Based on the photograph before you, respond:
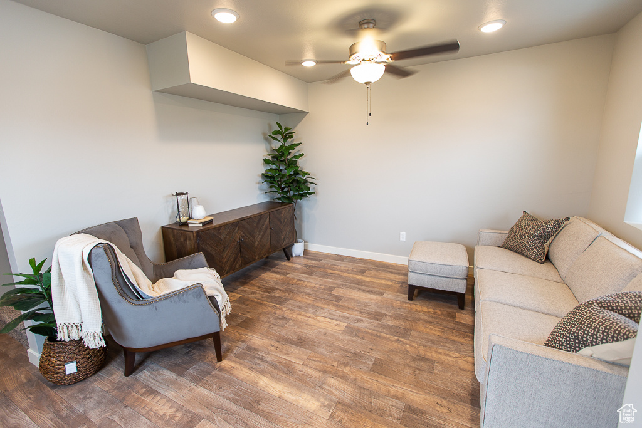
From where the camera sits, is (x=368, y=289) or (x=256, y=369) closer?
(x=256, y=369)

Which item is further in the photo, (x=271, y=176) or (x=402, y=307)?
(x=271, y=176)

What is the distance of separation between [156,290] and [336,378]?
138 centimetres

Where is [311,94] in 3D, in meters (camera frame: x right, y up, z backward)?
(-0.13, 1.66, -3.98)

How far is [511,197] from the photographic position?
3.10 meters

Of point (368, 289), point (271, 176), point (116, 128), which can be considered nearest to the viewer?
point (116, 128)

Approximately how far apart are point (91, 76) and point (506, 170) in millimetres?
3897

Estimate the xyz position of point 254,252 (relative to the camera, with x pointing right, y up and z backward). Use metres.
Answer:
(-0.77, -0.44, -3.33)

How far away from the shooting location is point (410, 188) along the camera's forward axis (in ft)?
11.7

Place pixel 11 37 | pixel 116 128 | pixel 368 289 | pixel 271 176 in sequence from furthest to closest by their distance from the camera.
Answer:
pixel 271 176 → pixel 368 289 → pixel 116 128 → pixel 11 37

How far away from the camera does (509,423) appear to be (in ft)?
3.83

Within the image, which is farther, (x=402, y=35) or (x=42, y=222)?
(x=402, y=35)

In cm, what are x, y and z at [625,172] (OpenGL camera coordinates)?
(231, 31, -218)

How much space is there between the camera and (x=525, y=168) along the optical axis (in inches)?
118

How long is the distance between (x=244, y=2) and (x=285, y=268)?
2.78 meters

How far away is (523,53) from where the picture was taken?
111 inches

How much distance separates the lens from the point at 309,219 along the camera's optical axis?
4355mm

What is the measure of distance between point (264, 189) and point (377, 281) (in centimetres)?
204

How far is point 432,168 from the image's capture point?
3.40m

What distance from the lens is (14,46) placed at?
6.00ft

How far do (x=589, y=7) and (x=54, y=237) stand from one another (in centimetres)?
414

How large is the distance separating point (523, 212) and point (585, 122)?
98cm

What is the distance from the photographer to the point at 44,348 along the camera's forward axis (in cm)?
182
